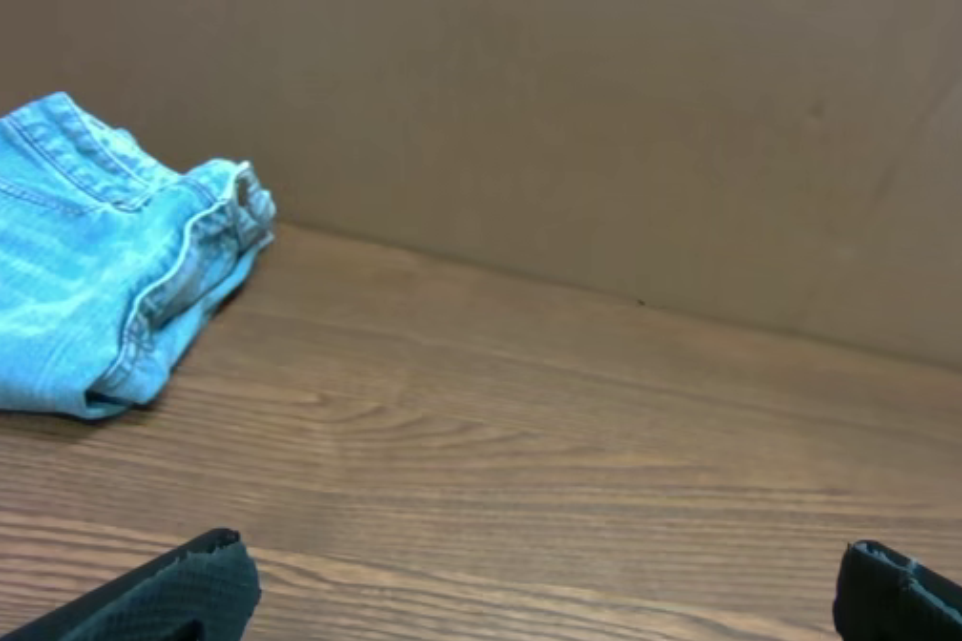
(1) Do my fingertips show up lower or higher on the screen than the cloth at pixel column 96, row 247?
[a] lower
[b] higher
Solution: [a]
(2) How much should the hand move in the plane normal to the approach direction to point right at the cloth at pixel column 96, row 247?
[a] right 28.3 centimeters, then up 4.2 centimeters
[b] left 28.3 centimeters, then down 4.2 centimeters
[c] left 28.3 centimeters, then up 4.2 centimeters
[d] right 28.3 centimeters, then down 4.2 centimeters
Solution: [b]
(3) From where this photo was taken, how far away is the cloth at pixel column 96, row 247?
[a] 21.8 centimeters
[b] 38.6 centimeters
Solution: [b]
